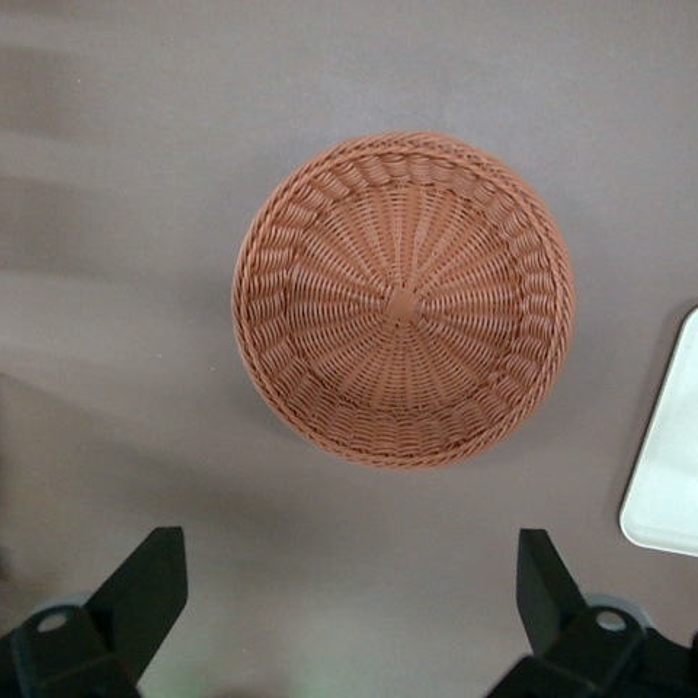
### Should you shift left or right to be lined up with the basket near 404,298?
Right, that's it.

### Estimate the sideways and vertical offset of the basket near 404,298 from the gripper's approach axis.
Move the gripper 2.1cm to the right and 4.5cm up.

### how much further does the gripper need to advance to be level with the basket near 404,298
37.0cm along the approach axis.

